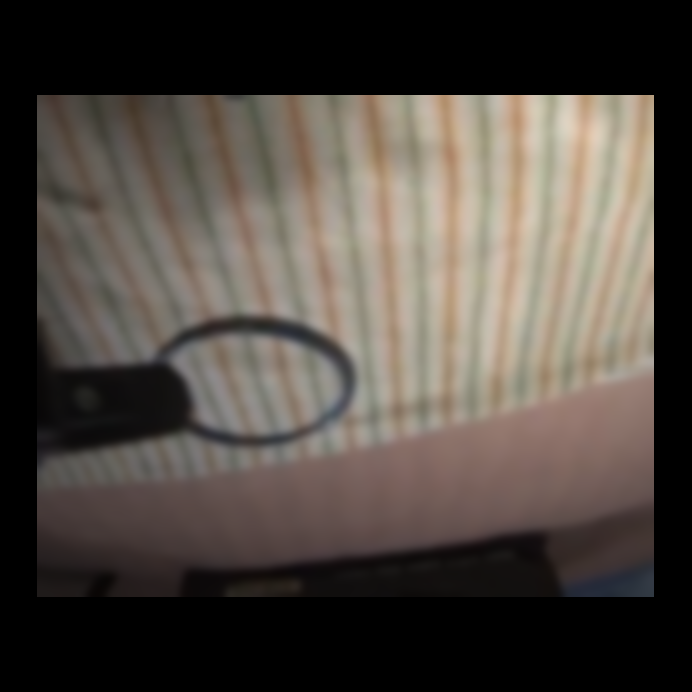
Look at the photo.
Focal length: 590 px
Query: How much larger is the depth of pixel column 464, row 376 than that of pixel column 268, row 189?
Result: 65 mm
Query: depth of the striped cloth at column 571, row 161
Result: 144 mm
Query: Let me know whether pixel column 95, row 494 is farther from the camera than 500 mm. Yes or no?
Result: no
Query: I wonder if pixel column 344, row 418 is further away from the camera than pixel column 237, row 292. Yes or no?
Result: yes
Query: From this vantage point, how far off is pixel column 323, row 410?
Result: 217 mm
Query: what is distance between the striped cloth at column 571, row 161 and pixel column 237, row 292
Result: 101 mm
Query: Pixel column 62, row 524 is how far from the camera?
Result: 300 mm
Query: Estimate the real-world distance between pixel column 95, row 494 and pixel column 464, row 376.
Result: 182 mm
